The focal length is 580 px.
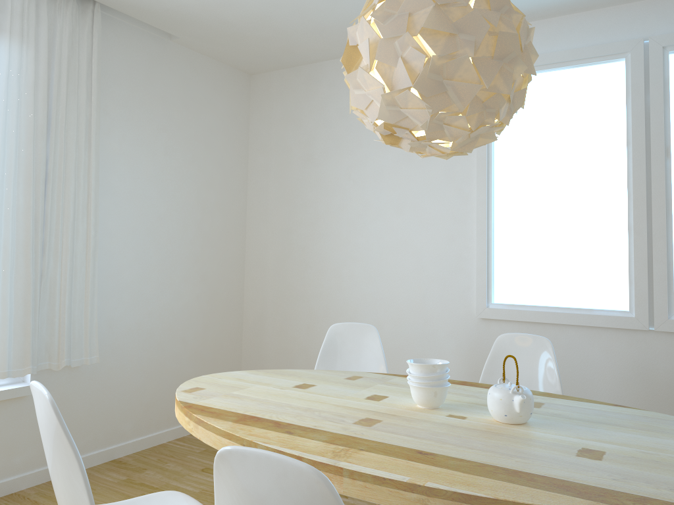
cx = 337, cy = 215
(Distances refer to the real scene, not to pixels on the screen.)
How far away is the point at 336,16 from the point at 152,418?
2805 millimetres

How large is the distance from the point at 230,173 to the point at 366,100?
2756 mm

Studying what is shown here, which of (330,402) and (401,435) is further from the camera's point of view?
(330,402)

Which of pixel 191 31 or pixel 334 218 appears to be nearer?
pixel 191 31

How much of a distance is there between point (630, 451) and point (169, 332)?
119 inches

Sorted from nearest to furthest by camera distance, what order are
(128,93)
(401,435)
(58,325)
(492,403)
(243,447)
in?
(243,447) < (401,435) < (492,403) < (58,325) < (128,93)

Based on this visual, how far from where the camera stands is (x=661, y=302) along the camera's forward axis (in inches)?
119

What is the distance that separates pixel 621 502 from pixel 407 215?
8.85 feet

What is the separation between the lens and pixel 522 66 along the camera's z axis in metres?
1.75

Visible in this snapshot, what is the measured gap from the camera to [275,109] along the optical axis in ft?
14.9

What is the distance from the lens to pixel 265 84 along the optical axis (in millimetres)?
4612

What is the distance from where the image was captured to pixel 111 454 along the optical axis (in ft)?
11.5

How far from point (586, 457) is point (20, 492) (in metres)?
2.84

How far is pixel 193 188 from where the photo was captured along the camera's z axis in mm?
4133

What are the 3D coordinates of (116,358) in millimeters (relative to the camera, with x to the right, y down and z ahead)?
(-1347, 875, 3563)

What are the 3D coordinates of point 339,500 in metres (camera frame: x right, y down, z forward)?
(0.00, 0.47, 0.96)

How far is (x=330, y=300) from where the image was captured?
415 centimetres

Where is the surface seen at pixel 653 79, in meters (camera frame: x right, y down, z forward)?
(1.70, -0.73, 3.13)

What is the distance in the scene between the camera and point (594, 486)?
4.42 ft

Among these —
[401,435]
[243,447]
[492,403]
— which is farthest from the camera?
[492,403]

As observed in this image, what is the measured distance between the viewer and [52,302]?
313 cm

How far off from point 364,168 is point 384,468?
9.22 ft

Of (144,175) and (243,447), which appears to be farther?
(144,175)
